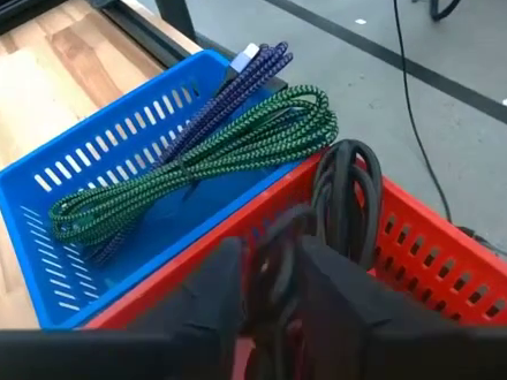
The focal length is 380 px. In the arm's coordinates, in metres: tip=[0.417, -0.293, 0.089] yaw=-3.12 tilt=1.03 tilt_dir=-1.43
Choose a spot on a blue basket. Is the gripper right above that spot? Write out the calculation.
Blue basket: at (105, 151)
Going straight down, the gripper lands at: (283, 300)
Gap right in the picture ≈ -0.106 m
Gap up in the picture ≈ 0.111 m
Picture right, in the arm's axes = (cos(yaw), sin(yaw)) = (cos(-3.12), sin(-3.12)) = (-1.000, -0.022)
Picture up, in the arm's axes = (-sin(yaw), cos(yaw)) = (0.022, -1.000)
Move = gap right * picture right + gap up * picture up = -0.106 * (-1.000, -0.022) + 0.111 * (0.022, -1.000) = (0.108, -0.109) m
Target = tip + move = (0.417, -0.293) + (0.108, -0.109) = (0.525, -0.402) m
Distance to move = sqrt(0.108^2 + (-0.109)^2) = 0.153 m
Lined up (within 0.02 m)? 0.153 >= 0.02, so no
